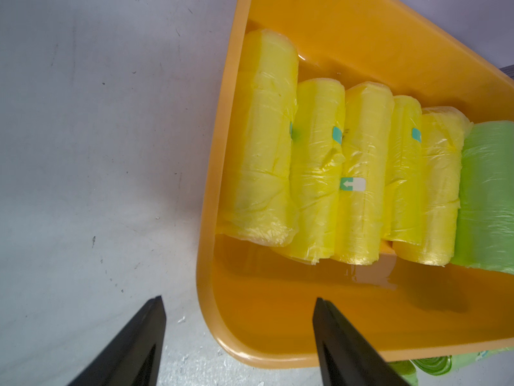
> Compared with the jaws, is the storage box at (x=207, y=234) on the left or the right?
Left.
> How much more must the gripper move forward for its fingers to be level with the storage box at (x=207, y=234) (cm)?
2.5 cm.
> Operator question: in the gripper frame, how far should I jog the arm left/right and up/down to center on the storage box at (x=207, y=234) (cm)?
Left by 2.1 cm, up by 2.1 cm.
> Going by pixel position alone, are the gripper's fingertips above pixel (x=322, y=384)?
Yes.
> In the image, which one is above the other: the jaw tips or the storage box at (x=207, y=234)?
The storage box at (x=207, y=234).
